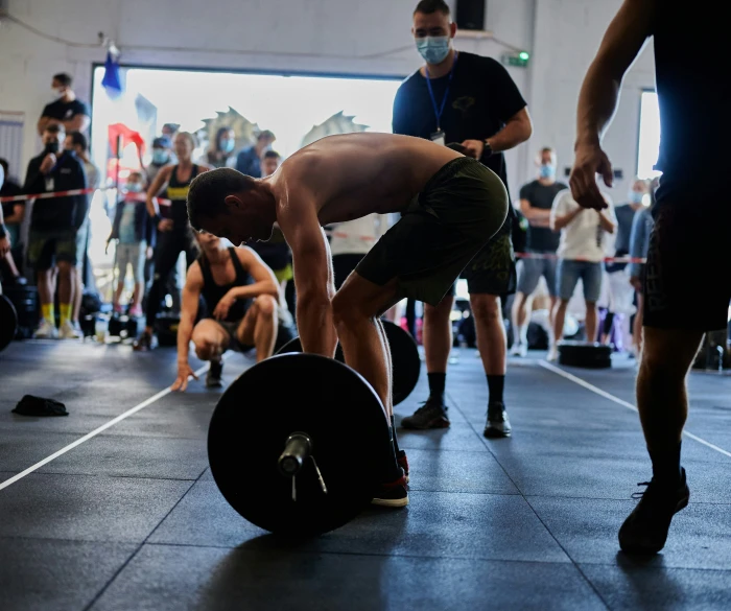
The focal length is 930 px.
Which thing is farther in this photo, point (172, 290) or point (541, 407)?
point (172, 290)

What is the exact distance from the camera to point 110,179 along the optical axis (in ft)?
33.6

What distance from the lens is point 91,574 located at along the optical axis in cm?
164

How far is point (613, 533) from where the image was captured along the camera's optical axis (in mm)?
2061

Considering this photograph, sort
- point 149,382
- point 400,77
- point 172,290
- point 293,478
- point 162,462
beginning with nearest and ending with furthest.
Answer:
point 293,478
point 162,462
point 149,382
point 172,290
point 400,77

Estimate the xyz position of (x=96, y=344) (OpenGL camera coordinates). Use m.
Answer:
(-2.14, -0.31, -7.36)

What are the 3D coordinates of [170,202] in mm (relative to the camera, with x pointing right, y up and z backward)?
(-1431, 760, -6797)

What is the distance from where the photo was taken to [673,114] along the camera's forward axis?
6.07ft

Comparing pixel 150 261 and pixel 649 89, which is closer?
pixel 150 261

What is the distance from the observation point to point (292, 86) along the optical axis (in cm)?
1032

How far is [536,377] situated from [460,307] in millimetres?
3211

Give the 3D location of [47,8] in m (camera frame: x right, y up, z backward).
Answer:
(-3.55, 3.31, -10.33)

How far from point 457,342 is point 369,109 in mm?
3007

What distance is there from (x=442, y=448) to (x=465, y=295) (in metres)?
7.09

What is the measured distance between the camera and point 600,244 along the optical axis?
23.7 feet

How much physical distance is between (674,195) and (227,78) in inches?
357

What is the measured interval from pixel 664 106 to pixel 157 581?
1340 millimetres

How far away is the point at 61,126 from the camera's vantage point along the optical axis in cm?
788

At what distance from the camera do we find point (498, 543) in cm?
194

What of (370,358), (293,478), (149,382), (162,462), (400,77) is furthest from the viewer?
(400,77)

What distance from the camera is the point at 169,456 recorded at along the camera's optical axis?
2826mm

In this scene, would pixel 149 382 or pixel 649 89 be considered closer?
pixel 149 382

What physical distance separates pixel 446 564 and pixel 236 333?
3.08 meters
